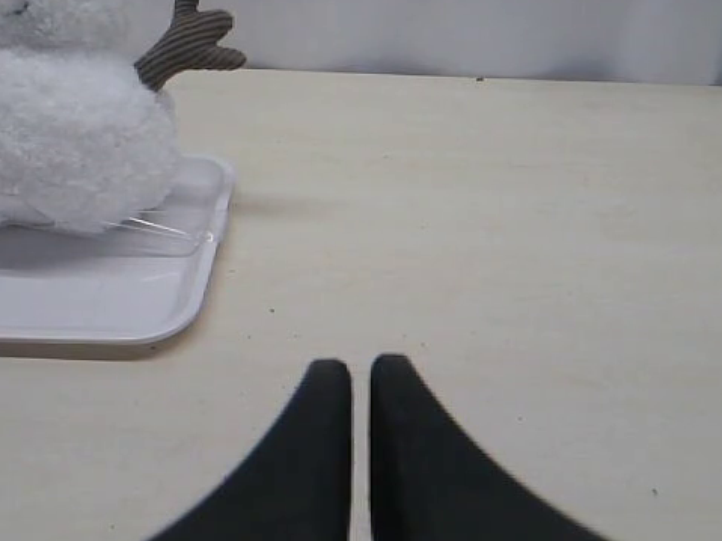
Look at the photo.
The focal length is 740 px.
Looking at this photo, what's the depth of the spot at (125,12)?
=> 40.6 cm.
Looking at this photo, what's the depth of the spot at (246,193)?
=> 51.7 cm.
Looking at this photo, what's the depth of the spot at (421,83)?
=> 69.5 cm.
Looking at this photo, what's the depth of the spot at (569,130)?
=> 63.5 cm.
